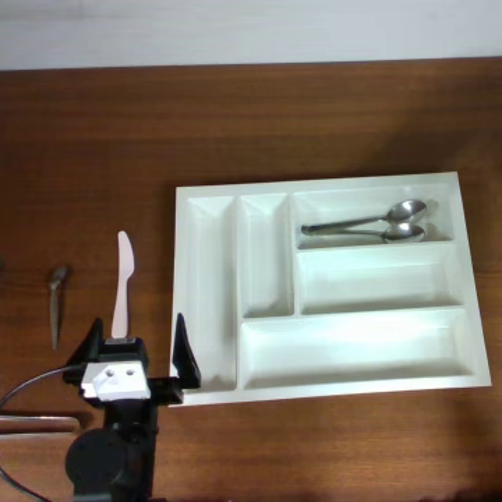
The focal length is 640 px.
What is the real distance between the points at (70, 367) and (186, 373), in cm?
12.5
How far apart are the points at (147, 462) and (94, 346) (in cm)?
16.4
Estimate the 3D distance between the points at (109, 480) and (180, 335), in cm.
19.0
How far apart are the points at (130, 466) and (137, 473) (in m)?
0.026
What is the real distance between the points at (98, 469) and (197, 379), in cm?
17.1
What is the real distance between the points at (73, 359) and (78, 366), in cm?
1.4
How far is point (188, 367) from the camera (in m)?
0.718
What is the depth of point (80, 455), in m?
0.595
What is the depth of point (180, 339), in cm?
72.9
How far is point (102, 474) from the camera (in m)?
0.586
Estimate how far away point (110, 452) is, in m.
0.596
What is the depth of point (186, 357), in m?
0.708
